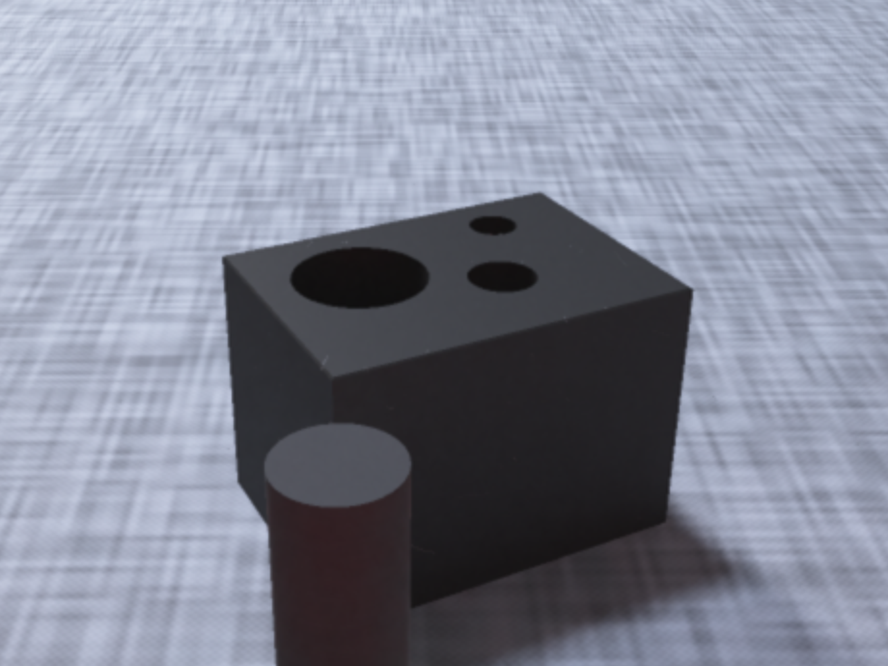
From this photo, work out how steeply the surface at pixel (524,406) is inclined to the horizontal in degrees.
90 degrees

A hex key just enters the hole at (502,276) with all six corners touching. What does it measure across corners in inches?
0.7 inches

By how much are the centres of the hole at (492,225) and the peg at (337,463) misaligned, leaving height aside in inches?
5.2 inches

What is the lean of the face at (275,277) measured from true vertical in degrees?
90 degrees

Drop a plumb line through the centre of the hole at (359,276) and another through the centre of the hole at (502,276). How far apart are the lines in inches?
1.3 inches

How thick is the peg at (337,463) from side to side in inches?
0.9 inches

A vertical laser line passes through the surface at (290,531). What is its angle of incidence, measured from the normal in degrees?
90 degrees

